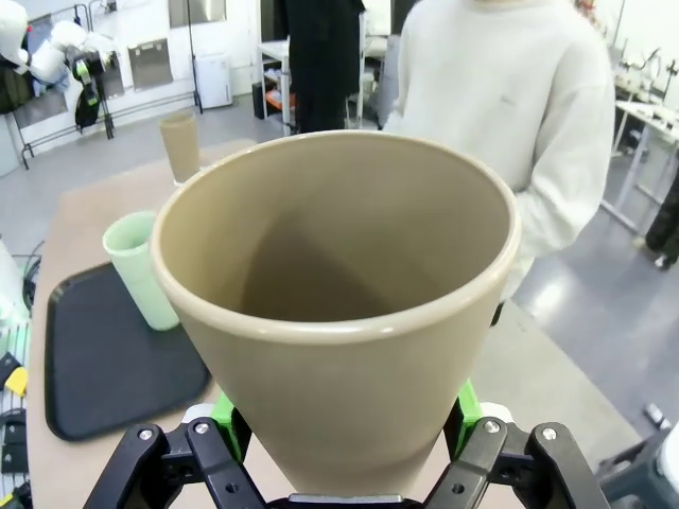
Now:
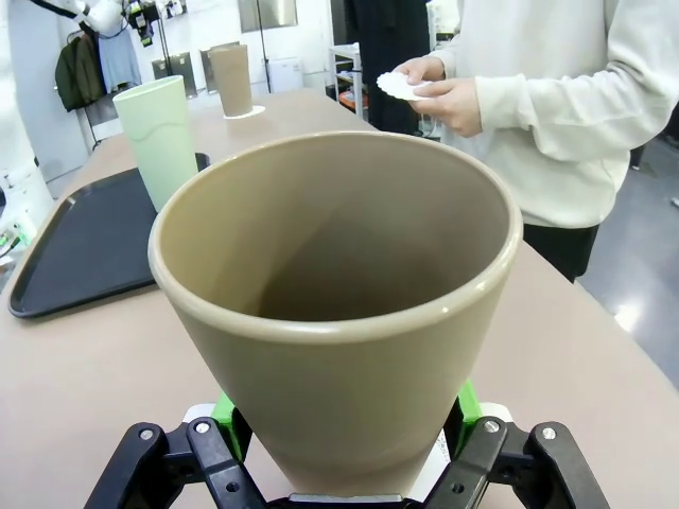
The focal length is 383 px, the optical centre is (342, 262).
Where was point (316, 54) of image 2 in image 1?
[243, 49]
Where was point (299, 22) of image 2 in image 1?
[228, 17]
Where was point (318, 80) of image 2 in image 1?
[244, 74]
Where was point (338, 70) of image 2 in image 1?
[266, 68]
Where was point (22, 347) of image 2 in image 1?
[81, 467]
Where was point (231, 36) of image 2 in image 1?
[160, 32]
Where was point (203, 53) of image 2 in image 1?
[130, 51]
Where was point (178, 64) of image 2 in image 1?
[106, 62]
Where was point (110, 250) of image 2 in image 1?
[123, 369]
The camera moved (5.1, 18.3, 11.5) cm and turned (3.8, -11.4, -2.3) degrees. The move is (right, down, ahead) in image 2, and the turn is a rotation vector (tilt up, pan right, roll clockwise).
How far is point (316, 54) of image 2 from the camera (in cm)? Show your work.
Same point in image 1: (243, 49)
Lens distortion: too large to triangulate
Estimated depth ≈ 362.9 cm
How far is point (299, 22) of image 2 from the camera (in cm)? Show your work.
Same point in image 1: (228, 17)
Lens distortion: too large to triangulate
Estimated depth ≈ 339.0 cm
